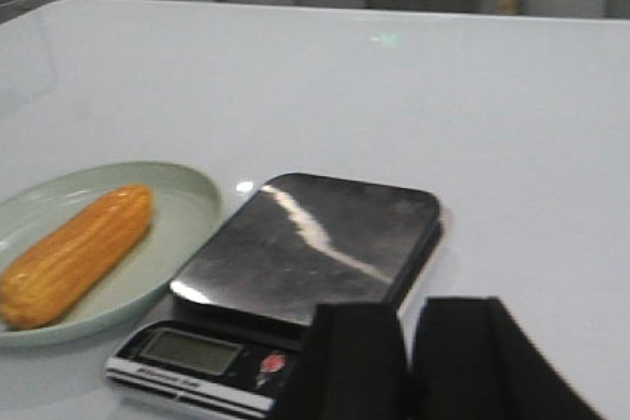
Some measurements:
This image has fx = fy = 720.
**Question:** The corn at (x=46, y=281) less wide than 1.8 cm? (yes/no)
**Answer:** No.

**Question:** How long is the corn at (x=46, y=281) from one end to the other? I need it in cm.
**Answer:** 12.8 cm.

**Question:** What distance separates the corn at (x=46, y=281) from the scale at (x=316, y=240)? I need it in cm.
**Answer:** 16.8 cm.

